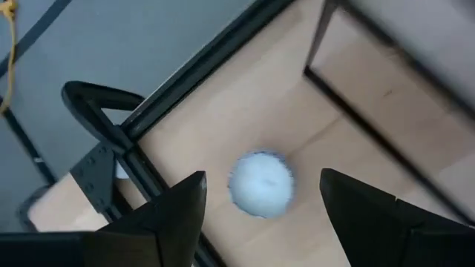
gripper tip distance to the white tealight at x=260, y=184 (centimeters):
10.2
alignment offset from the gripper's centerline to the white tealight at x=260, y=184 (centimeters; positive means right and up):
[0.7, -5.6]
